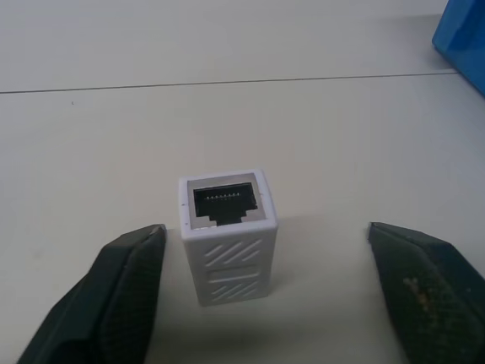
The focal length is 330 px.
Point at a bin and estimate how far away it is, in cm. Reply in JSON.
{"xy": [479, 33], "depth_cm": 15.5}
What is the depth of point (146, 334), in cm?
8.3
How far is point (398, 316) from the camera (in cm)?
8.2
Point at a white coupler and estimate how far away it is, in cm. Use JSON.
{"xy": [227, 238], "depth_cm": 7.7}
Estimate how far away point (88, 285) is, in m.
0.064
